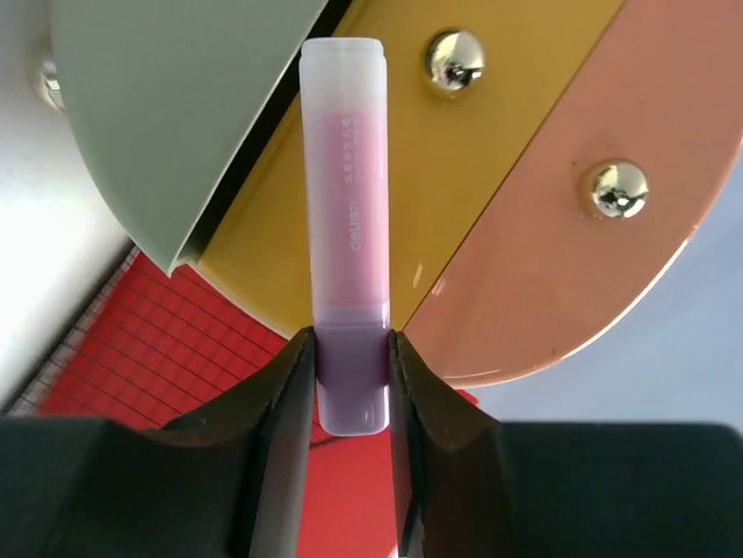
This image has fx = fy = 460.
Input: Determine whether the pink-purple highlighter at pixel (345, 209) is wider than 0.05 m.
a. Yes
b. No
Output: b
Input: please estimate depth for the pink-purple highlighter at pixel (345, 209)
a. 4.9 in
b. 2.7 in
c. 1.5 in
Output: a
